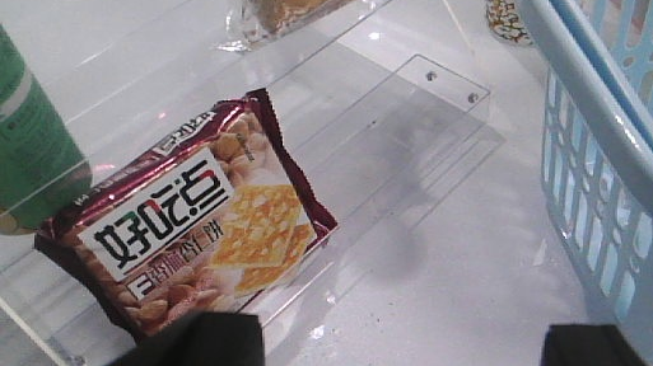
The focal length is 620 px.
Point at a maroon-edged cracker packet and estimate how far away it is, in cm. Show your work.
Position in the image: (210, 220)
Edge pixels: (95, 293), (295, 165)
Apparent size = √((295 − 95)² + (293 − 165)²) = 237 px
Real size ≈ 13.5 cm
Distance from the camera = focal length × real size ÷ apparent size = 620 × 13.5 ÷ 237 = 35.3 cm
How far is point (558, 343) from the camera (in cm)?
10.4
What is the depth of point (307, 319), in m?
0.414
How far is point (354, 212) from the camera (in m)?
0.467
